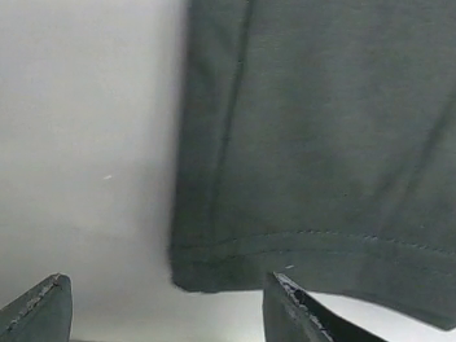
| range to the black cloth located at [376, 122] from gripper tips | 7.4cm. |
